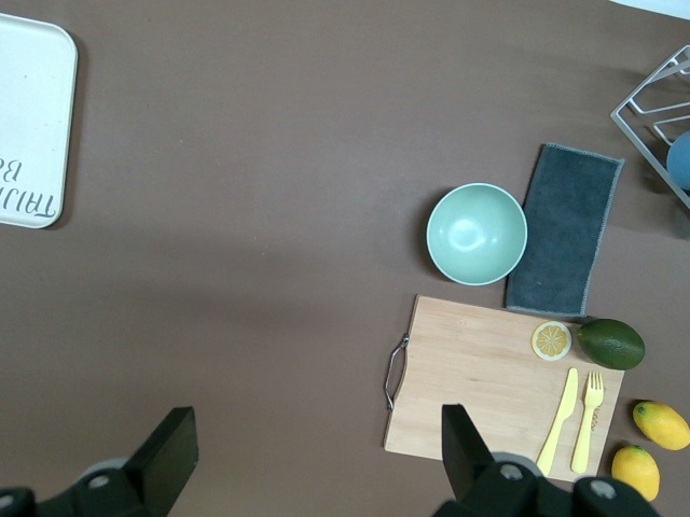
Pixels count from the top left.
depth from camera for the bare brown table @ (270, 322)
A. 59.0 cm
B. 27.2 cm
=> A. 59.0 cm
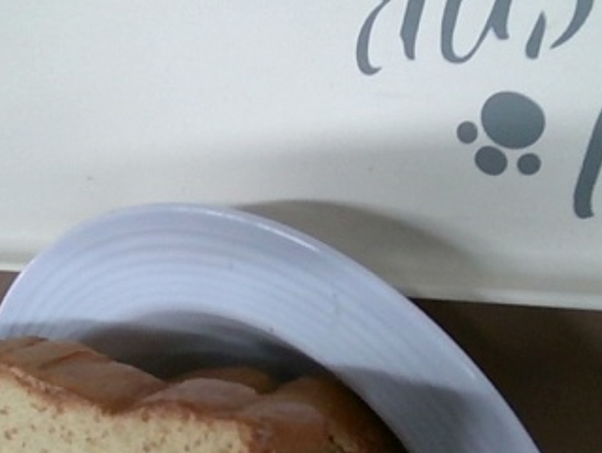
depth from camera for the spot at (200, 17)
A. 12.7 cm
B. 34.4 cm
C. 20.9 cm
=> C. 20.9 cm
